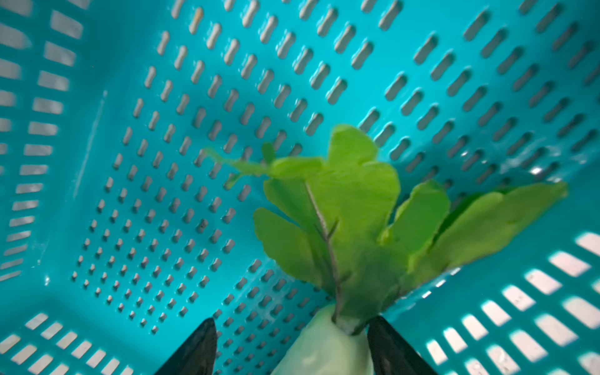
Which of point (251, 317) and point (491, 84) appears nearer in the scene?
point (491, 84)

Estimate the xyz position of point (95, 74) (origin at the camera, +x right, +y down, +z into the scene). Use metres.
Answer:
(-0.094, -0.059, 0.101)

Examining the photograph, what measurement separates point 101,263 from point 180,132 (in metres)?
0.10

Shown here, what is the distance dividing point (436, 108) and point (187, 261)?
0.15m

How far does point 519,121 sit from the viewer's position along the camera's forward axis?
0.09 meters

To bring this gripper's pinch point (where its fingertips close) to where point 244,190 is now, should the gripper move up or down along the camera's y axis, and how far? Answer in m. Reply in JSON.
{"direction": "up", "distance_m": 0.058}

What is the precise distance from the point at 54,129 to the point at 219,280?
0.11m

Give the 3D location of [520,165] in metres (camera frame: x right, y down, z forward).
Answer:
(0.099, -0.016, 0.092)

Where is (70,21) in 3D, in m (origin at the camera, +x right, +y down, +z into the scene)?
(-0.091, -0.071, 0.087)

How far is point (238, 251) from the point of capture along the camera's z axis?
12.3 centimetres

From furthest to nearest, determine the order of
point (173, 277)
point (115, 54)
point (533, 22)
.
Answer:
point (173, 277) > point (115, 54) > point (533, 22)

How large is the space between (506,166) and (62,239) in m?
0.25

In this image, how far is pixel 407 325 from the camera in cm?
12.0

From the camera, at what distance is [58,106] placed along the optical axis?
101mm

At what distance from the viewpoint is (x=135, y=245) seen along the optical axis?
131 millimetres

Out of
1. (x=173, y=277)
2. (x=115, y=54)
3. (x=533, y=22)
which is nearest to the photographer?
(x=533, y=22)

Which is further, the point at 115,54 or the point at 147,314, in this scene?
the point at 147,314

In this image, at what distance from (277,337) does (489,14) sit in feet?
0.59

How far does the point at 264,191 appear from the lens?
0.358 ft

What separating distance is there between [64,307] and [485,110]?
0.876 ft

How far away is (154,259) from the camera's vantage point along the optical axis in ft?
0.43

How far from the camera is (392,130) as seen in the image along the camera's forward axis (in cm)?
9.4

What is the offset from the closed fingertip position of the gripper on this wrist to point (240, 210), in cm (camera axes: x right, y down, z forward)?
(-2.8, -4.8, 2.1)

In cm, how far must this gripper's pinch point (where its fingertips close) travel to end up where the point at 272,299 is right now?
3.8

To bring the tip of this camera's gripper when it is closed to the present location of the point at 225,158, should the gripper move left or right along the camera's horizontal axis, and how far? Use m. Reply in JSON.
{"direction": "left", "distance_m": 0.033}

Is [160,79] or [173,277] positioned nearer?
[160,79]

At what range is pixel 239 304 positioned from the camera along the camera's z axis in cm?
13.5
